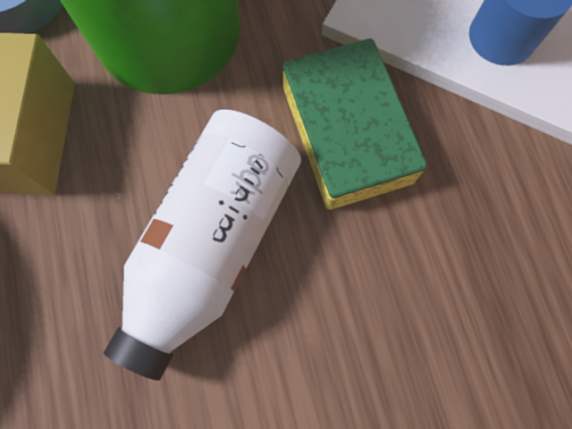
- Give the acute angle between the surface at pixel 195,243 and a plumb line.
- 80 deg
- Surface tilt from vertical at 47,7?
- 9 deg
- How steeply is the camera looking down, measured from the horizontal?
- 74 deg
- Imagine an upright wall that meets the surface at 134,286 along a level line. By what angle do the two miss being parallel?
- 48 deg
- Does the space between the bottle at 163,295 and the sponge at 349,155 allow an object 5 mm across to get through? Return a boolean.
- true
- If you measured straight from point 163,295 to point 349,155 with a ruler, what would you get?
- 120 mm
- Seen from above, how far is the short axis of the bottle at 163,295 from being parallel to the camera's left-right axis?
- 25 deg
